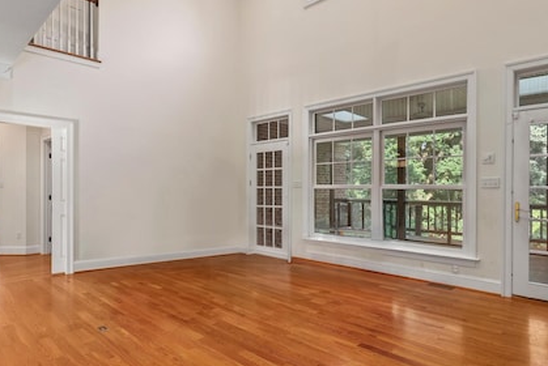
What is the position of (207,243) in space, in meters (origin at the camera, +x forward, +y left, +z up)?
(6.28, 1.18, -1.05)

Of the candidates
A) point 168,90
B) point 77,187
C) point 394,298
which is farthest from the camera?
point 168,90

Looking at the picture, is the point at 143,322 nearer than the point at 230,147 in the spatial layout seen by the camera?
Yes

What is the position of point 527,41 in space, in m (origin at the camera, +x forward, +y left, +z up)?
(4.09, -2.56, 1.45)

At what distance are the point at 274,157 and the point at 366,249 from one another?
2.20 m

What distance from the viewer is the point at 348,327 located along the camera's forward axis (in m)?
3.14

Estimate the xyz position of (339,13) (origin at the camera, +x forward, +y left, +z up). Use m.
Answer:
(5.50, -0.91, 2.45)

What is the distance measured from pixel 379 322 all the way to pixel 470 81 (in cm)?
289

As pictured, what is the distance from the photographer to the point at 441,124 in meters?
4.74

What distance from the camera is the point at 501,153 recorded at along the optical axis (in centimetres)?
423

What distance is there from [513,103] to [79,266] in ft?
18.2

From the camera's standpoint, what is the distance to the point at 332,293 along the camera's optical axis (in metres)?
4.14

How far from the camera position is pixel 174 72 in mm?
5940

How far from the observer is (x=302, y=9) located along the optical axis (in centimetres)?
595

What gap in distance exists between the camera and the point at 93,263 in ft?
16.2

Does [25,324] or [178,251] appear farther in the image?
[178,251]

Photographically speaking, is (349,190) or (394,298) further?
(349,190)

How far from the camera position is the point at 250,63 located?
265 inches

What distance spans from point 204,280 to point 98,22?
394 centimetres

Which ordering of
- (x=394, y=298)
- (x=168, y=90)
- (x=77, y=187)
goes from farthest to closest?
(x=168, y=90) → (x=77, y=187) → (x=394, y=298)

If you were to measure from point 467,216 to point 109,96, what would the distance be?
16.1 ft

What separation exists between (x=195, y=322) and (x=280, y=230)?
3.29 meters

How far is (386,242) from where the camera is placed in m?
5.18
